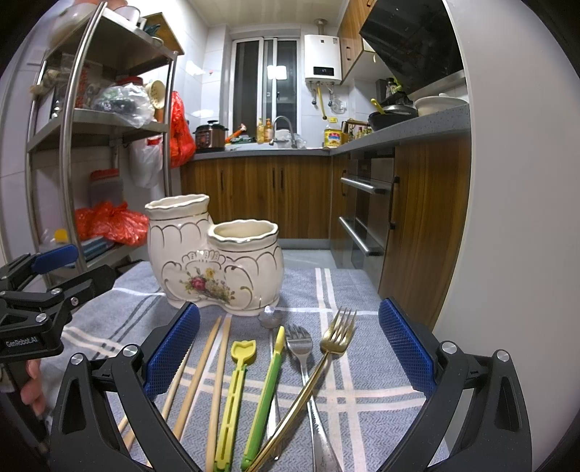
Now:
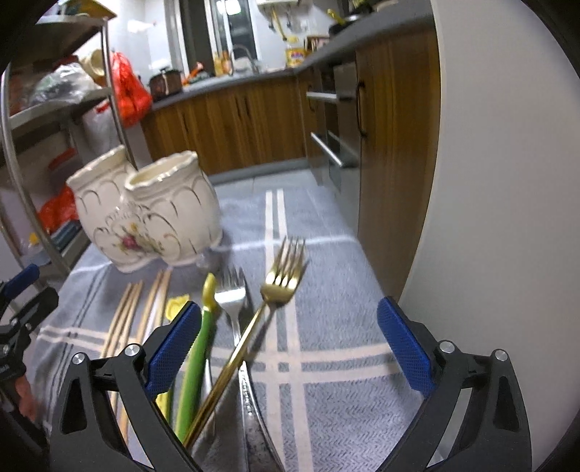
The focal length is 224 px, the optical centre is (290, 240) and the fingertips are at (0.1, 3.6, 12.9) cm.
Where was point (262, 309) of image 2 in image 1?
[324, 358]
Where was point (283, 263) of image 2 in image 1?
[337, 326]
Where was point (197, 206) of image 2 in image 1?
[274, 270]
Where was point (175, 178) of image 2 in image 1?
[264, 242]
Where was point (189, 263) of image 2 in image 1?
[251, 315]
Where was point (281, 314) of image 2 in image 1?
[337, 364]
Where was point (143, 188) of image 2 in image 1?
[233, 242]
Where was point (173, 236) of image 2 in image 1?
[249, 290]
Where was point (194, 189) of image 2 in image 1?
[274, 256]
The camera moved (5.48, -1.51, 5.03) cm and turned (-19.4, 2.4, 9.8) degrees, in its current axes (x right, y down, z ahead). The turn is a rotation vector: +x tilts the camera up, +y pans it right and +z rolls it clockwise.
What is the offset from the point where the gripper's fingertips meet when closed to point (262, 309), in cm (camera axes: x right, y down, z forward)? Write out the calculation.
In image 1: (324, 358)
Lens distortion: too large to triangulate
Depth ≈ 15.9 cm
Right of the camera ≈ -2.1 cm
Down from the camera ≈ 5.1 cm
Offset = (right, down, depth) - fingertips = (-2.1, 5.1, 15.9) - (0.1, 3.6, 12.9) = (-2.2, 1.5, 3.0) cm
Between the fingers? no
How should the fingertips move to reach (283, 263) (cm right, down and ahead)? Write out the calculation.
In image 1: (337, 326)
Lens distortion: too large to triangulate
Depth ≈ 19.9 cm
Right of the camera = (x - centre x) × depth / focal length = (283 - 290) × 19.9 / 224 = -0.6 cm
Down from the camera = (y - centre y) × depth / focal length = (263 - 240) × 19.9 / 224 = 2.0 cm
Offset = (right, down, depth) - fingertips = (-0.6, 2.0, 19.9) - (0.1, 3.6, 12.9) = (-0.7, -1.6, 7.0) cm
Between the fingers? no
